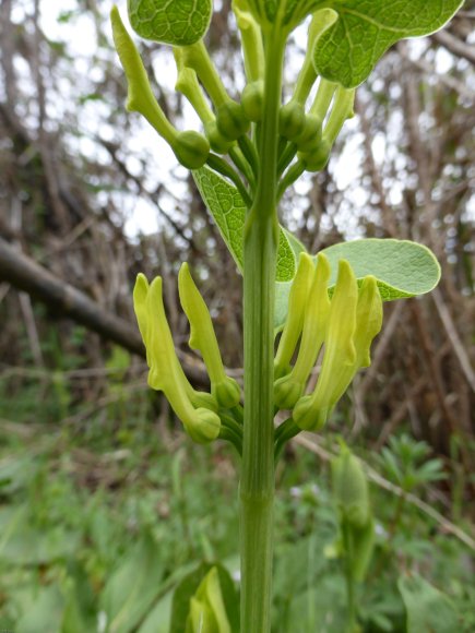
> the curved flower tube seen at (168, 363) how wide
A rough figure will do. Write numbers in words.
Five millimetres.
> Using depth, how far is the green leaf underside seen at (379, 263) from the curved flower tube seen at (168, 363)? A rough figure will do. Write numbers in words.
Thirty-eight millimetres.
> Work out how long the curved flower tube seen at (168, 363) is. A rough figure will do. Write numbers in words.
Twenty-six millimetres.
